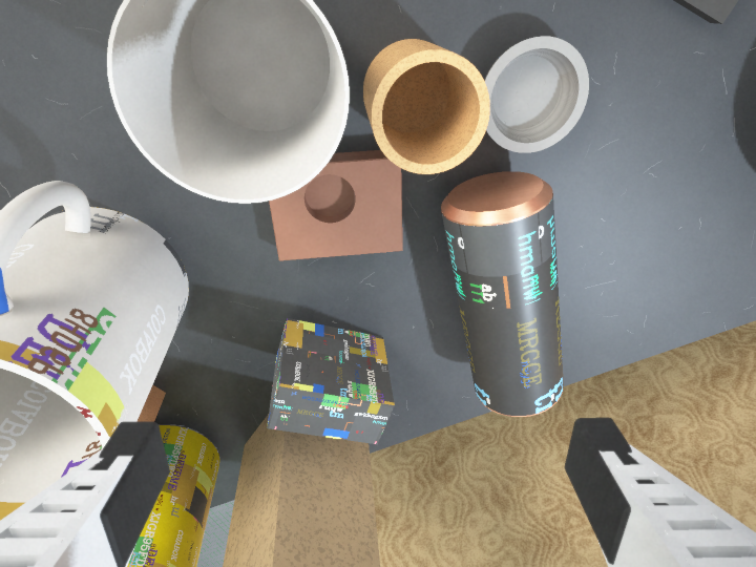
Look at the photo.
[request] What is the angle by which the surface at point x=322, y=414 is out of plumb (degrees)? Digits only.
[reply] 90
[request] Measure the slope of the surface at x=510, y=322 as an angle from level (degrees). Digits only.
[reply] 14
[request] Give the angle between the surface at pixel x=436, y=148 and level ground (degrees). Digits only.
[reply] 90
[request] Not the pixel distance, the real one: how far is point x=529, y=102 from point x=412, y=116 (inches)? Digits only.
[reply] 2
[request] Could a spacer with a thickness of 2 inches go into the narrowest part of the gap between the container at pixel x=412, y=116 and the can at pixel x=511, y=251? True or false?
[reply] False.
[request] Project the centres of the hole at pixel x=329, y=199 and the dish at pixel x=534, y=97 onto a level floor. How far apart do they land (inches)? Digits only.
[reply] 4
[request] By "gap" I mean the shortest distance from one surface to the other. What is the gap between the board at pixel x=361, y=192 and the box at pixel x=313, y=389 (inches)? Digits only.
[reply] 2
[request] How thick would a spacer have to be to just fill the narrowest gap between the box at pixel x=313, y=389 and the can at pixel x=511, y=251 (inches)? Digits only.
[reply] 2
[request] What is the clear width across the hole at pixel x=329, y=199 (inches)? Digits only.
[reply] 1
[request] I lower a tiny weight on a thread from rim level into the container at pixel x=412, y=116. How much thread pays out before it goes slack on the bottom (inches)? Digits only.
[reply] 2
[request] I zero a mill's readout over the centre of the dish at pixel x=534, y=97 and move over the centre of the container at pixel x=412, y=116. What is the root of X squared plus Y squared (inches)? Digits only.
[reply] 2
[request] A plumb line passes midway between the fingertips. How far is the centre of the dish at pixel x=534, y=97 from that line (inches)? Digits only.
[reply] 4
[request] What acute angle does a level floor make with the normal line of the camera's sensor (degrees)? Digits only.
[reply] 59
